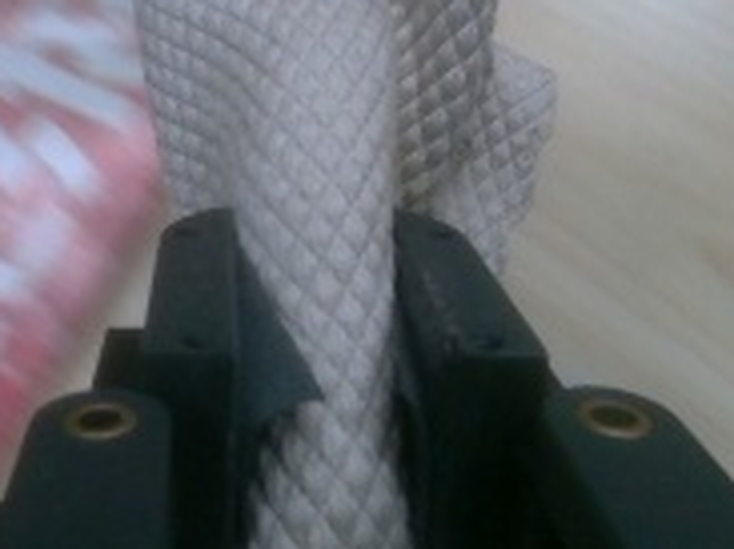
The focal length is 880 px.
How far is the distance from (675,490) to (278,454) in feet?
0.106

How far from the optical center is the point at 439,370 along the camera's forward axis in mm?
76

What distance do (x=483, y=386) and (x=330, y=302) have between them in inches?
0.69

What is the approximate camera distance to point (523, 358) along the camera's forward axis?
0.246 ft

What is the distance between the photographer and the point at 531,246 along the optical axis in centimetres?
18.6

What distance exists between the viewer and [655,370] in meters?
0.178

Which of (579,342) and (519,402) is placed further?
(579,342)

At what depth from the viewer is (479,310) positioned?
0.266 ft

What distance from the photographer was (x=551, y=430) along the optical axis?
0.072 metres

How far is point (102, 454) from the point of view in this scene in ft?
0.203

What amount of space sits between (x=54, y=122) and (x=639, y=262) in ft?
0.409

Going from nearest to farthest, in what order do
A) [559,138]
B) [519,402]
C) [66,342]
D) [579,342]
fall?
[519,402] → [66,342] → [579,342] → [559,138]

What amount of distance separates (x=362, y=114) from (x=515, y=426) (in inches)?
1.43

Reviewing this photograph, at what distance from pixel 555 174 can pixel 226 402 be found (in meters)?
0.138

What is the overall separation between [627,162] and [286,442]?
0.140m

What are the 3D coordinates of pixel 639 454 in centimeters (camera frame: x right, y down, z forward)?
(2.0, 1.3, 7.0)

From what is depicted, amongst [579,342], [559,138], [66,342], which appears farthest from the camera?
[559,138]

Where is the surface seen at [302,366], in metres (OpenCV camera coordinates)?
(-0.006, 0.009, 0.082)

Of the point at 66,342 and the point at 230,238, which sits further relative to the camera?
the point at 66,342

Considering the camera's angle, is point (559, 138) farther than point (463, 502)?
Yes

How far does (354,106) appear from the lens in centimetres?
9.3

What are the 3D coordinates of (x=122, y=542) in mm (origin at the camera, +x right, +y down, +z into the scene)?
(-15, 17, 54)

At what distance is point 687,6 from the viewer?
0.727 feet
